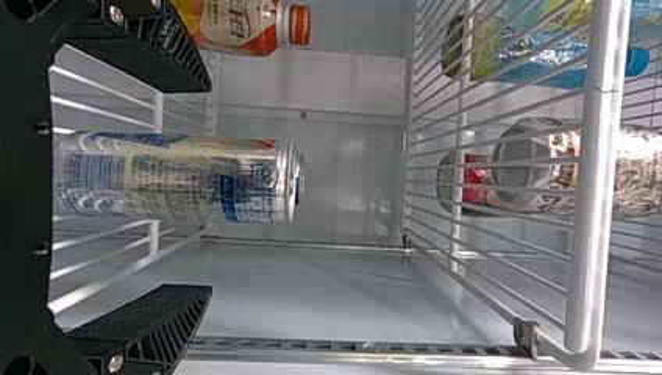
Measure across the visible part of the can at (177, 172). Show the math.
Physical size ≈ 4.9 cm
Endpoints: (175, 219), (180, 137)
Size in pixels = sqrt((180 - 175)^2 + (219 - 137)^2) = 82 px
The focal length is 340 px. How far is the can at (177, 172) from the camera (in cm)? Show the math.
Depth = focal length * physical size / size in pixels = 340 * 4.9 / 82 = 20.3 cm
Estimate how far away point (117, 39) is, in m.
0.12
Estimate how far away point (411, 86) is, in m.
0.47
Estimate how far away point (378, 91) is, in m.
0.48
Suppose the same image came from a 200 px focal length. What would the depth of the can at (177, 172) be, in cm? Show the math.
Depth = focal length * physical size / size in pixels = 200 * 4.9 / 82 = 12.0 cm
